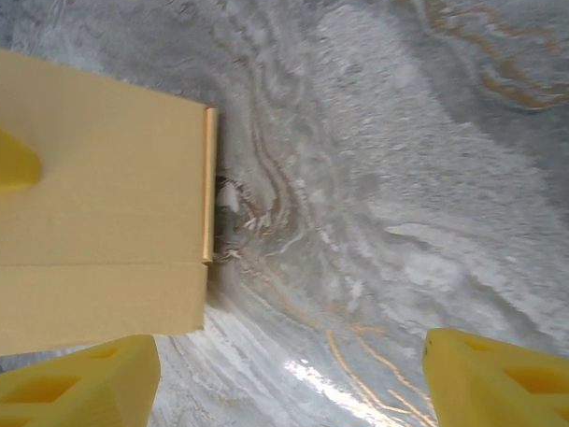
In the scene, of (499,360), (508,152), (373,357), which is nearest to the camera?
(499,360)

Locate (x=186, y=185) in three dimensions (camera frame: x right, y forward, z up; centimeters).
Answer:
(-5.8, 21.6, 1.7)

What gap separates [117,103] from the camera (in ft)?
0.643

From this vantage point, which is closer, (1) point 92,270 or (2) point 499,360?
(2) point 499,360

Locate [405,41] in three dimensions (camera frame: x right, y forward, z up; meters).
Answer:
(0.059, 0.174, 0.083)

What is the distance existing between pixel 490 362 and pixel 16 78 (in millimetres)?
216

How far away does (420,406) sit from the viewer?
0.515ft

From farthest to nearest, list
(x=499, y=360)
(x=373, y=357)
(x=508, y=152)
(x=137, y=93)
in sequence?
1. (x=137, y=93)
2. (x=373, y=357)
3. (x=508, y=152)
4. (x=499, y=360)

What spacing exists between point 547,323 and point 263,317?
0.448 ft

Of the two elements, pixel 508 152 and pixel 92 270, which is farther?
pixel 92 270

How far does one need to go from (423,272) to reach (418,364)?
41mm

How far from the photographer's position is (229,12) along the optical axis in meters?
0.252

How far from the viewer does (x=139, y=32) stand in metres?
0.323

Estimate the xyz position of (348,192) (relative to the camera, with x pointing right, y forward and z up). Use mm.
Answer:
(33, 186, 11)

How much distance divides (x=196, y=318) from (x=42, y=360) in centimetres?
28.4

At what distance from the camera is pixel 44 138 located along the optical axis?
0.577 ft

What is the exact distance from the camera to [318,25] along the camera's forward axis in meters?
0.206

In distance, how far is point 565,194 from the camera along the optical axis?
0.434 feet

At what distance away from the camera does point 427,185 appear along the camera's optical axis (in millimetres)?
163

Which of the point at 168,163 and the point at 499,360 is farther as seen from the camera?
the point at 168,163

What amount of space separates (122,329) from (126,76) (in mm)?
240

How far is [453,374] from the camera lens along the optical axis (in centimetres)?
7.8

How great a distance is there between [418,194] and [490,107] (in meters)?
0.046
